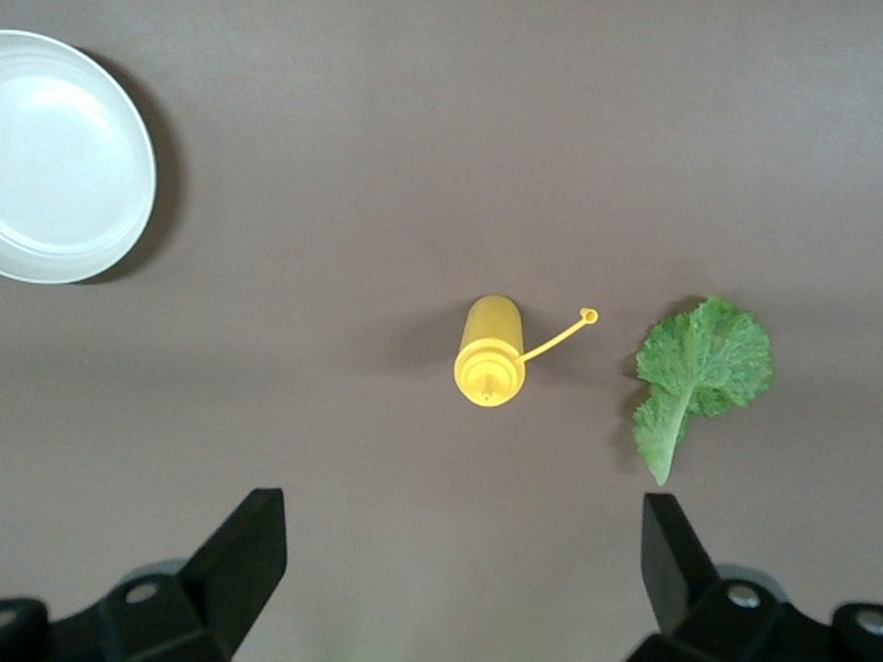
How far off is the ruffled green lettuce leaf from whoever took this picture? Answer in a sentence. The image puts the ruffled green lettuce leaf at a depth of 53.7 centimetres.
Is the yellow squeeze bottle beyond where the jaws end up after a 9.8 centimetres advance along their pointing direction? yes
Whether the ruffled green lettuce leaf is to the gripper's right. yes
